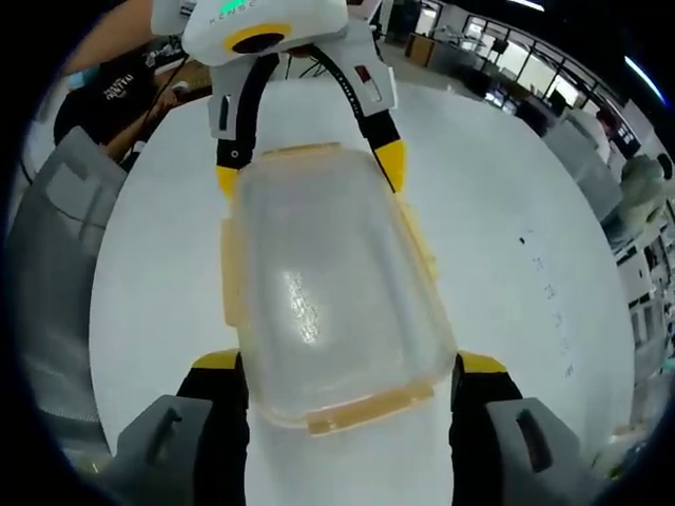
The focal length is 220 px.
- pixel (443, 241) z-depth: 216 mm
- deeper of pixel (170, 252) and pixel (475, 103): Pixel (475, 103)
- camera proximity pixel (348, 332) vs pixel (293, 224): Pixel (348, 332)
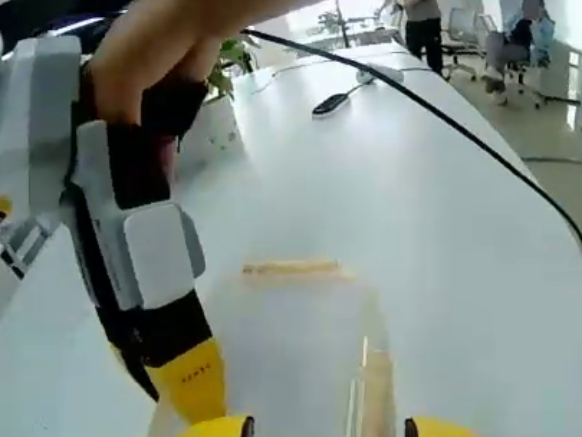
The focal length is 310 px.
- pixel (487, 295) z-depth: 188 mm
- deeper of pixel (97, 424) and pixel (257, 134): Pixel (257, 134)
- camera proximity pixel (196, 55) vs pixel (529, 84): Pixel (196, 55)
